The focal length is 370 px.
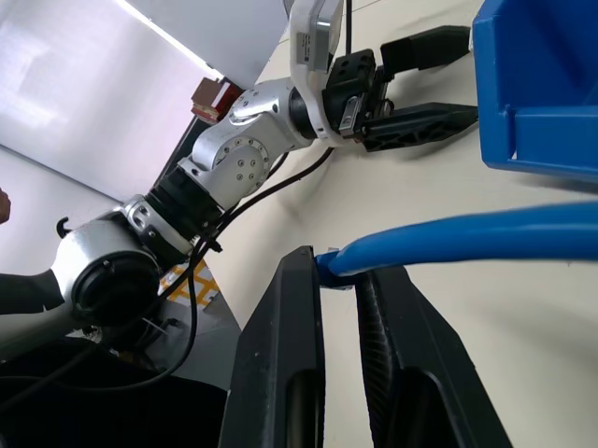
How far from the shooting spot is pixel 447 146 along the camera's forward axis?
0.242 m

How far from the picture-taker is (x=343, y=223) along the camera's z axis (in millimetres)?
292

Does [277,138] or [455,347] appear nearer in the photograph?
[455,347]

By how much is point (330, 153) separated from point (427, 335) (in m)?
0.304

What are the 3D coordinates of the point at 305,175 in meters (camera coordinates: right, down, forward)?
(0.009, -0.048, 0.368)

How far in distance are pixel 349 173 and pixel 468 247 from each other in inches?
10.49

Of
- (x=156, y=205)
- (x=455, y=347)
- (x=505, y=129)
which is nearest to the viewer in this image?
(x=455, y=347)

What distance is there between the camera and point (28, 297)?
0.882 ft

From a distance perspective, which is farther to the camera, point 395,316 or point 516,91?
point 516,91

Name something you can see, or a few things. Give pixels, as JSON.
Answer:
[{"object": "cable", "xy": [448, 238]}]

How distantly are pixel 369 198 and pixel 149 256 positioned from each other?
0.592 feet

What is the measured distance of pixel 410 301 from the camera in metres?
0.070

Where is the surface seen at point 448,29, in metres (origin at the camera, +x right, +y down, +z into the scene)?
(0.110, -0.142, 0.266)

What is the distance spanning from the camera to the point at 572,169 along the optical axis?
13.4cm

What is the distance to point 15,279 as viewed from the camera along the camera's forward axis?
0.894 feet

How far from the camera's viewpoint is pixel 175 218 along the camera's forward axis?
11.90 inches

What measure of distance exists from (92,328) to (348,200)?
232 millimetres

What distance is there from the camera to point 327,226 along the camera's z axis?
0.309 meters
